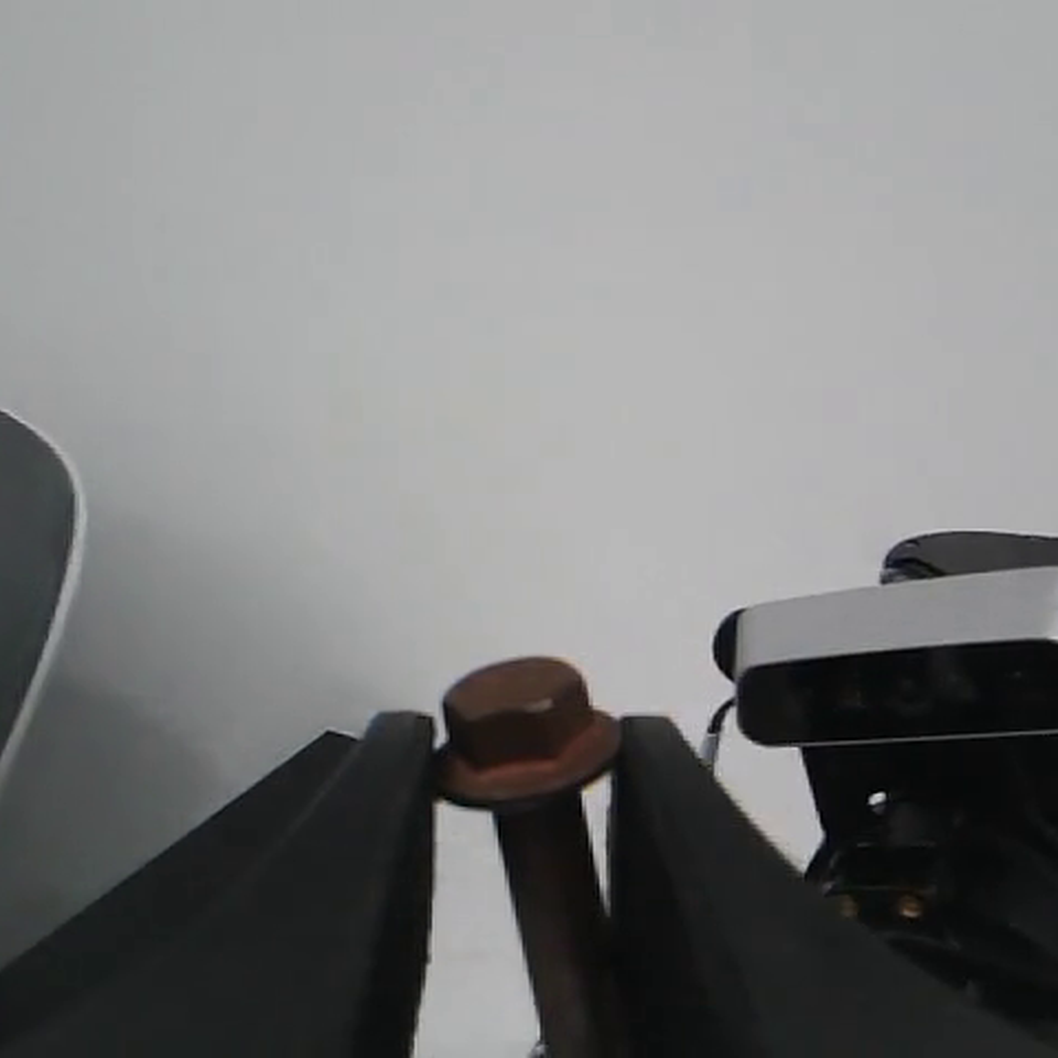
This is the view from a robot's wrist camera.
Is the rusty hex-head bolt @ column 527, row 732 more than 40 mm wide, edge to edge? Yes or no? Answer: no
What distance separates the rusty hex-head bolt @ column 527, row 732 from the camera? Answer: 11 cm
